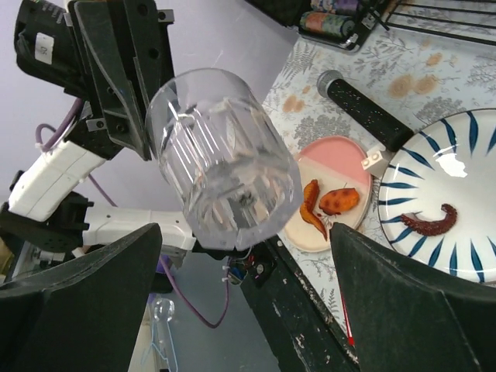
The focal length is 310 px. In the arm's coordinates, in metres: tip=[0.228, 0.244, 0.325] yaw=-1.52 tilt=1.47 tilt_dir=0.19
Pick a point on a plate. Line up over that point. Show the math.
Plate: pixel (445, 164)
Where the gripper would land: (490, 299)
Offset right in the image ≈ 0.008 m (as if seen from straight overhead; perspective puts the point's pixel left of the landing spot)
Offset up in the image ≈ 0.159 m
Image right, in the arm's axes = (cos(yaw), sin(yaw)) = (cos(-1.52), sin(-1.52)) = (0.051, -0.999)
Image up, in the arm's axes = (-sin(yaw), cos(yaw)) = (0.999, 0.051)
Move = offset right × image right + offset up × image up = 0.008 × (0.051, -0.999) + 0.159 × (0.999, 0.051) = (0.159, 0.000) m
Target = tip + move = (0.228, 0.244) + (0.159, 0.000) = (0.387, 0.244) m
Distance to move = √(0.159² + 0.000²) = 0.159 m
Lined up before moving (within 0.02 m)? 0.159 ≥ 0.02, so no
